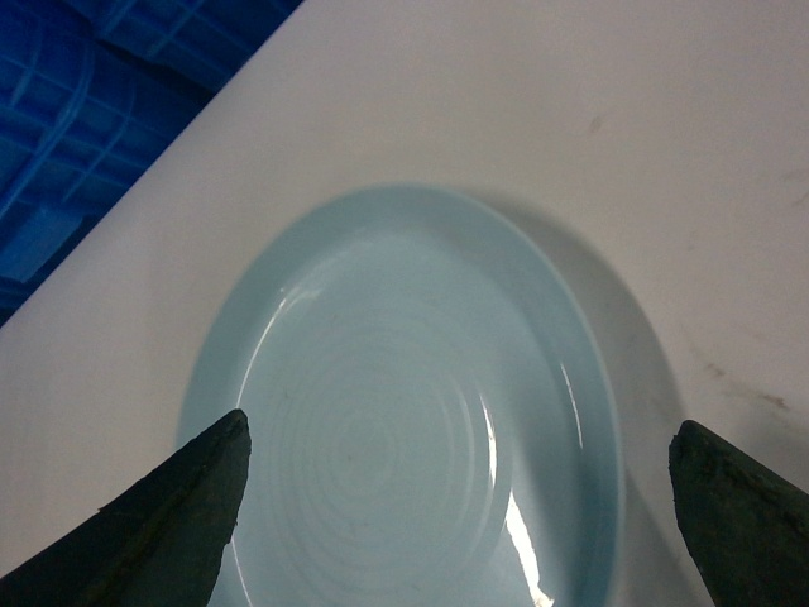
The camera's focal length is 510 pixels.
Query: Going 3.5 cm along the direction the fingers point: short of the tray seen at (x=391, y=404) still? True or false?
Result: True.
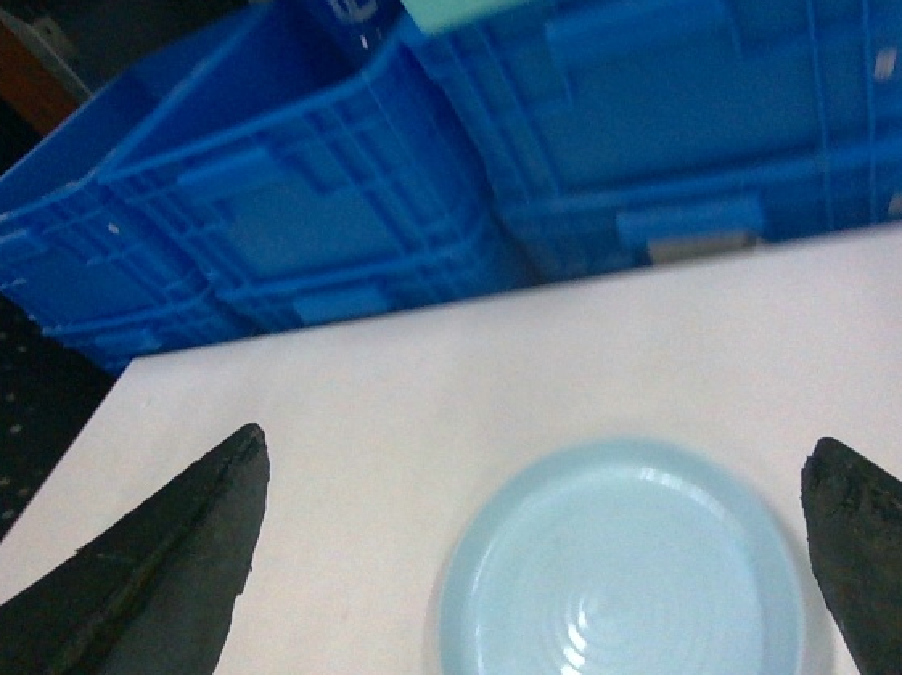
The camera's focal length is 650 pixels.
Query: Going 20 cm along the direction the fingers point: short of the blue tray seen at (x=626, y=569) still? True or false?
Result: False.
